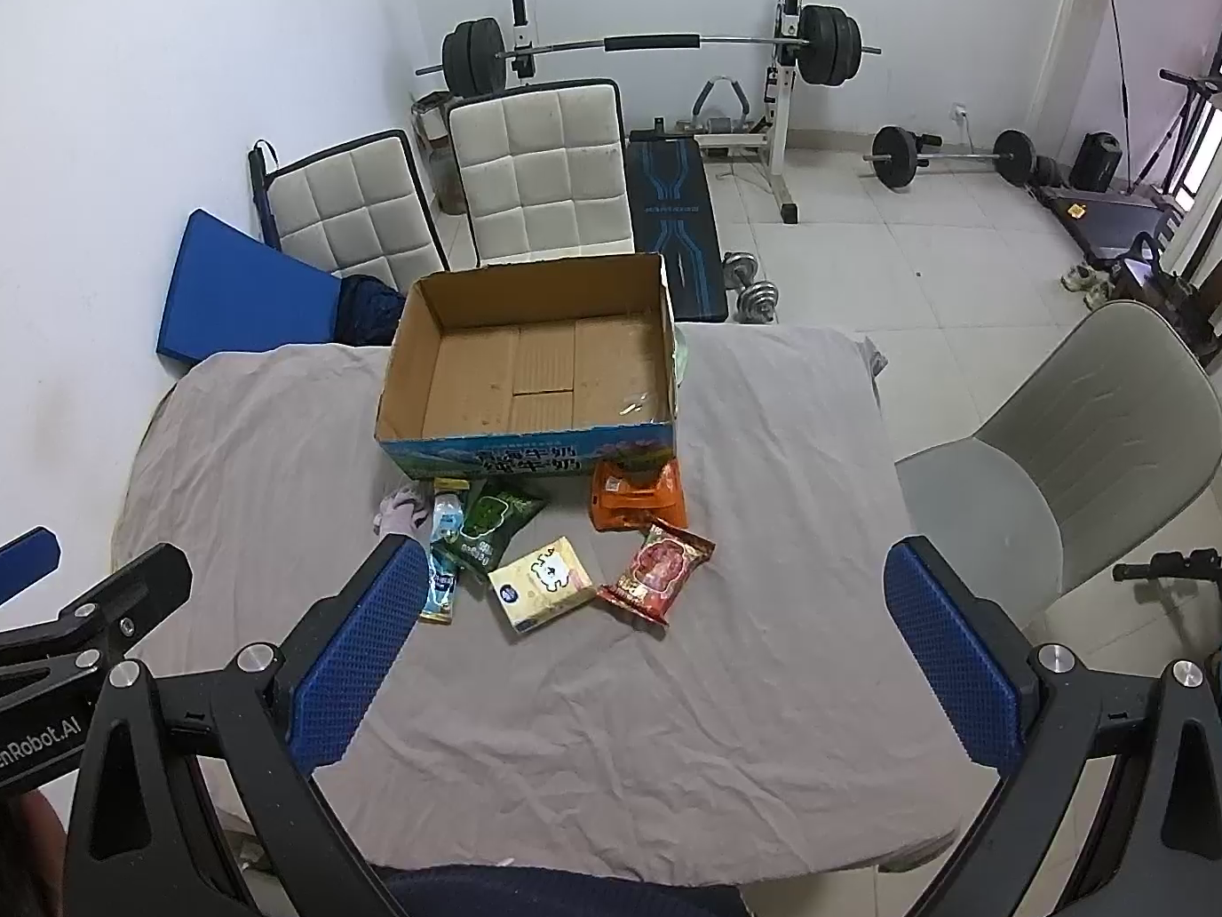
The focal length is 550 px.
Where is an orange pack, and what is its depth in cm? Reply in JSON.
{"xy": [627, 498], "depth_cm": 57.6}
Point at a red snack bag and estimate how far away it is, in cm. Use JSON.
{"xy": [671, 550], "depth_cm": 55.6}
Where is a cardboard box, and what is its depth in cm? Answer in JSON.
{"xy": [543, 366], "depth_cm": 70.7}
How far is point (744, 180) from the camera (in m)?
2.161
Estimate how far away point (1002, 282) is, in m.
1.813
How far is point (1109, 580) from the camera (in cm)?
111.2
